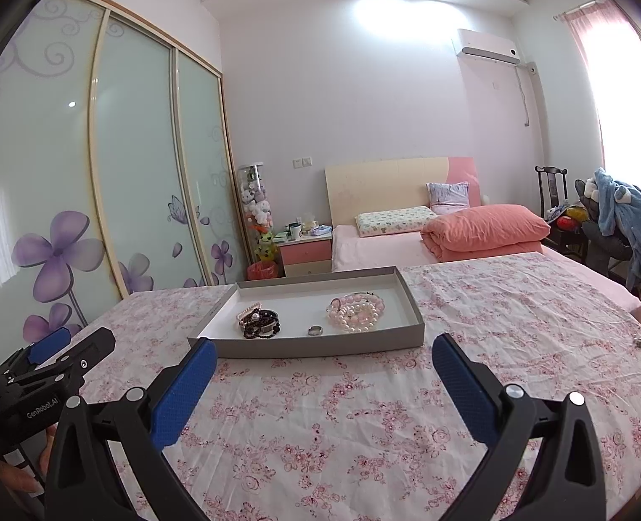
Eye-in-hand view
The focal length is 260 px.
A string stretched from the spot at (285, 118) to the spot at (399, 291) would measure 225.3 centimetres.
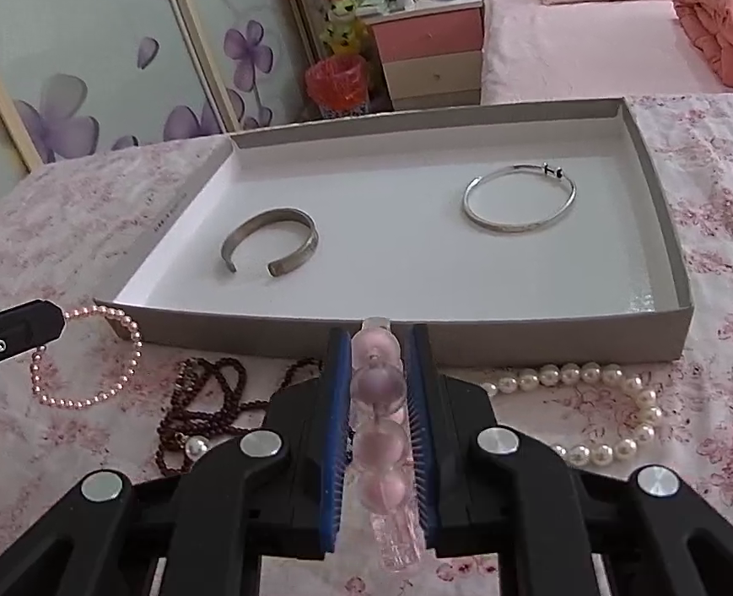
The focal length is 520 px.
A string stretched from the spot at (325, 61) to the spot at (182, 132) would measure 83.6 centimetres.
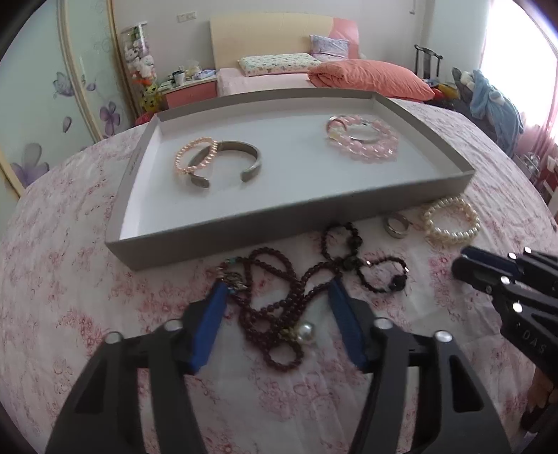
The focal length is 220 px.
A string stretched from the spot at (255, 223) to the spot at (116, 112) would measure 194.5 centimetres.
